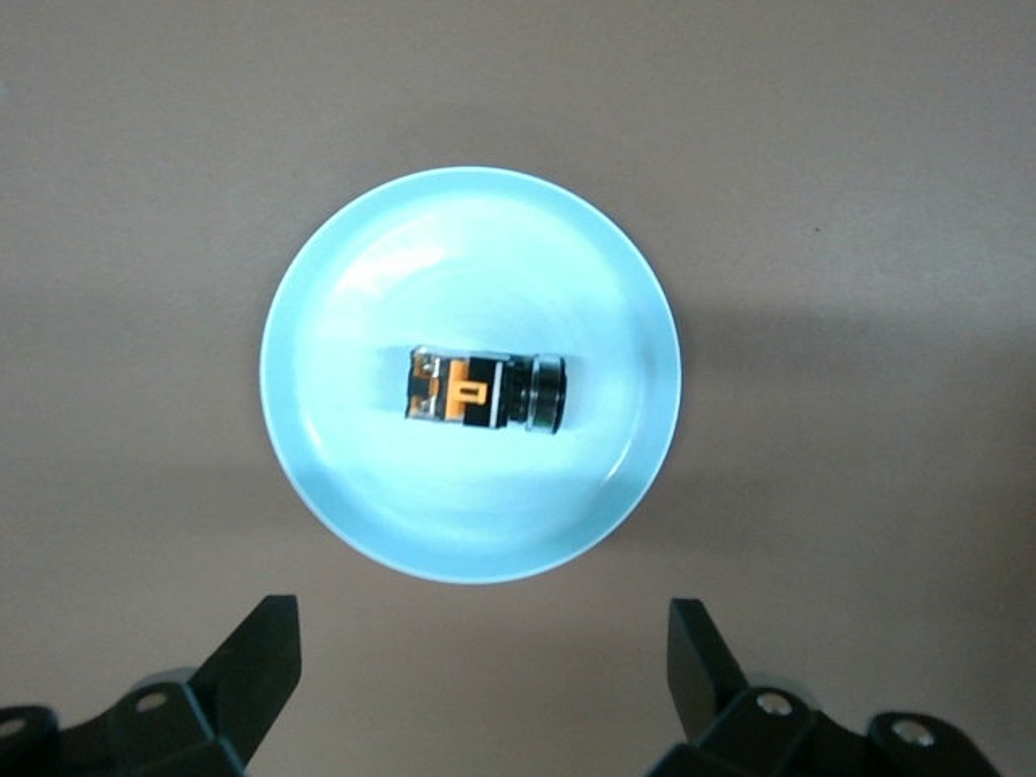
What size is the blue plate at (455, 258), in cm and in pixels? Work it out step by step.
Real span ≈ 18.5 cm
Edge pixels: (261, 375), (680, 375)
Span in pixels = 680 - 261 = 419 px
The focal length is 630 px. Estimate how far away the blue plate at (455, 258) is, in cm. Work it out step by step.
Distance from the camera = focal length × real span / span in pixels = 630 × 18.5 / 419 = 27.8 cm
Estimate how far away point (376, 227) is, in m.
0.272
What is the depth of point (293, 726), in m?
0.324
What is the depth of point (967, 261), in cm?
28.9
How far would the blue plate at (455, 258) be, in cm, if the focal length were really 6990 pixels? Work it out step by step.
Distance from the camera = focal length × real span / span in pixels = 6990 × 18.5 / 419 = 308.6 cm
